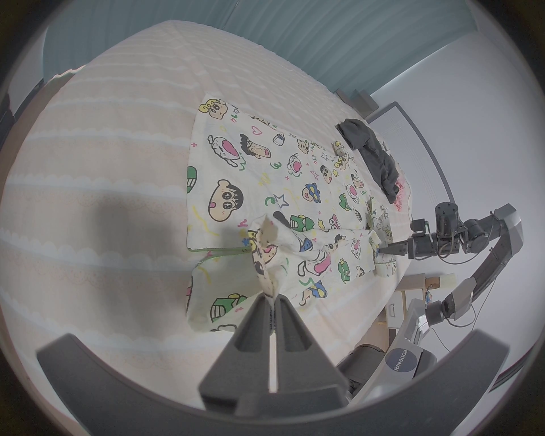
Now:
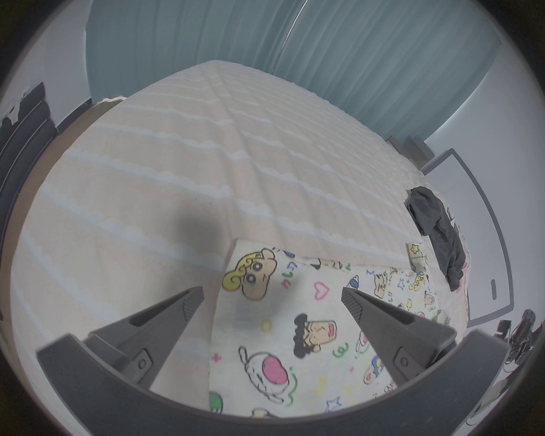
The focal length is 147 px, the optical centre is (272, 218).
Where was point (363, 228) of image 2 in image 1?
[289, 119]
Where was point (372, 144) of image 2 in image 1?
[312, 87]
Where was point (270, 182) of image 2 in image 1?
[222, 85]
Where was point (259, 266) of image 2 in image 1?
[217, 107]
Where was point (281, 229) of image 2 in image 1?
[229, 103]
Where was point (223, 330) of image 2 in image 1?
[199, 129]
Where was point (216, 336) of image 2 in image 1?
[194, 133]
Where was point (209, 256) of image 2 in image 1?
[189, 106]
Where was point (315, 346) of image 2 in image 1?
[256, 154]
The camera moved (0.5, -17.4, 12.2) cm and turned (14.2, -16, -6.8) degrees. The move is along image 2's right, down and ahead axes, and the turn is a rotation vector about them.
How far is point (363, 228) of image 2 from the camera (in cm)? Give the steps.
In image 1: (289, 119)
Lens distortion: too large to triangulate
Depth by eye ≈ 23.5 cm
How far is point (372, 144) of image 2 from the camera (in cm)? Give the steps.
In image 1: (312, 87)
Lens distortion: too large to triangulate
Depth by eye ≈ 58.7 cm
